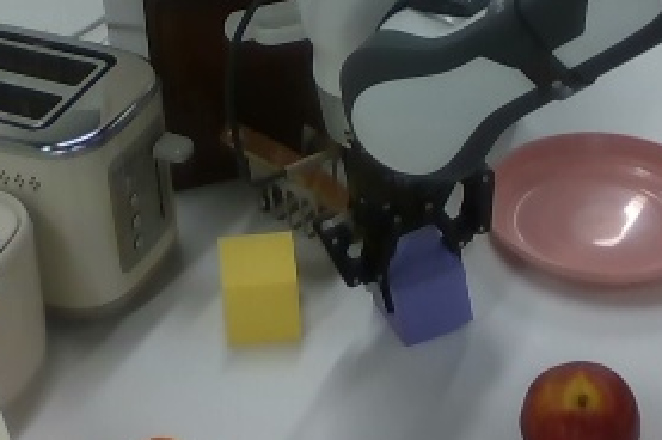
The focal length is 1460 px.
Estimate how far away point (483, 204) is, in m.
1.091
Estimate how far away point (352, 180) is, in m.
1.045
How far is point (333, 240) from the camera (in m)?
1.061
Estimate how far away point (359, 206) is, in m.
1.058
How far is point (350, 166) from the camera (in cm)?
103.7
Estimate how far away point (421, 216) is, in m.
1.079
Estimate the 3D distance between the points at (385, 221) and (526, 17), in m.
0.326
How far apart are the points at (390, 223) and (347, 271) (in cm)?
5.2
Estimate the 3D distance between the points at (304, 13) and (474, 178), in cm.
21.9
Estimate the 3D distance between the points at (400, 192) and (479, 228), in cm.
10.8
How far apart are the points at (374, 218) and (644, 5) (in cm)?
36.8
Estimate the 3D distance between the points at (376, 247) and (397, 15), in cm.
26.9
